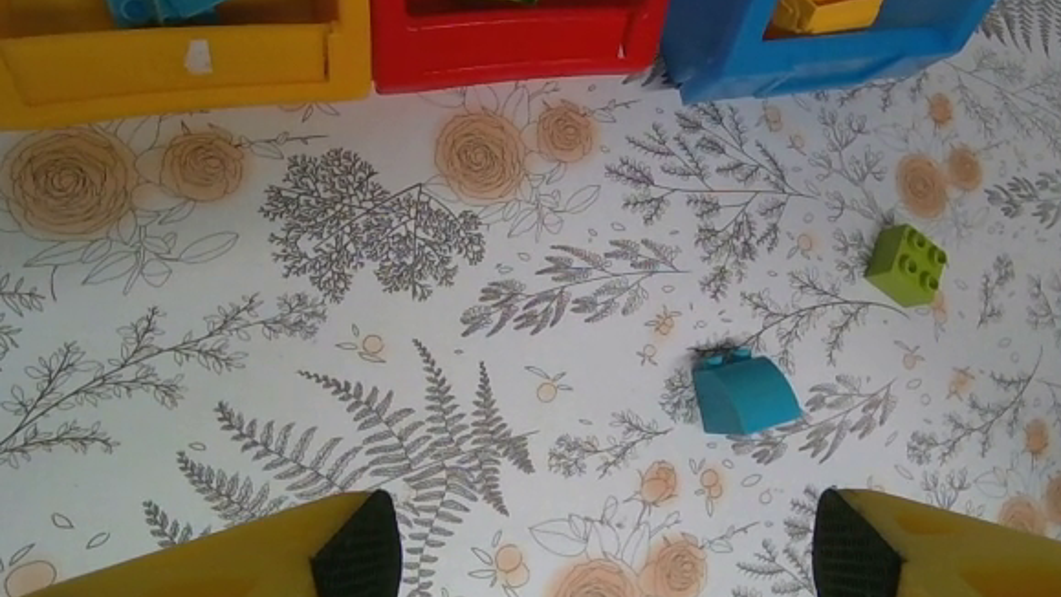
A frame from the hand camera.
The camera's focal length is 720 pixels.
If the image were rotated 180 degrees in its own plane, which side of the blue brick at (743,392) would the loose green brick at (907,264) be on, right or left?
left
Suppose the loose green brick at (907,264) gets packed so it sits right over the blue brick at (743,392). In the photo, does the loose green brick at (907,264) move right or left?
left
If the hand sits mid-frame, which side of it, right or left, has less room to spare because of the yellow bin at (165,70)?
left
